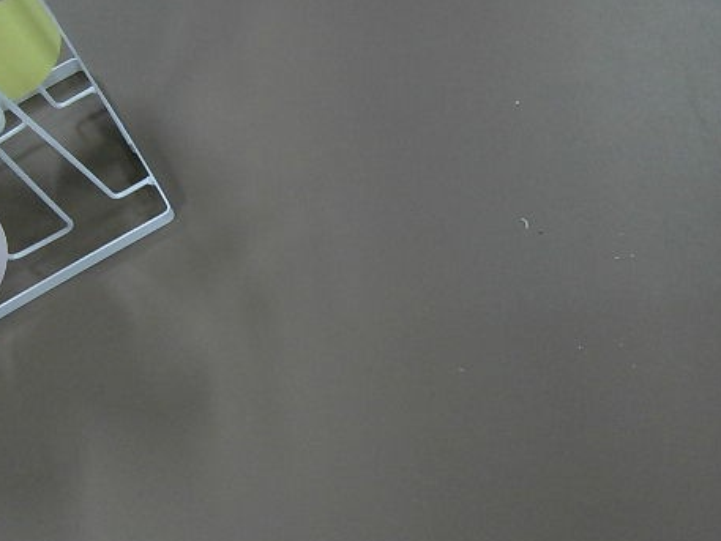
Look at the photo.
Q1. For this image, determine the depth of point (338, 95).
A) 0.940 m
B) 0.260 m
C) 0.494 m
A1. C)

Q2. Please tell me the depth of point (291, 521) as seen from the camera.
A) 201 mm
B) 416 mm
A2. B)

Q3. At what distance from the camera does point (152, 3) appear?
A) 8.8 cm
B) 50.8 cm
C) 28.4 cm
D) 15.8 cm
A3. B)

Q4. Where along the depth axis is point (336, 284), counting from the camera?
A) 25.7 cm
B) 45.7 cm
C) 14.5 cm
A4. B)

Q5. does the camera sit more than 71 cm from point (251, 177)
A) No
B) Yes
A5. A)

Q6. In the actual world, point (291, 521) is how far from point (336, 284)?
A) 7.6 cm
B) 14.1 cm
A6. B)

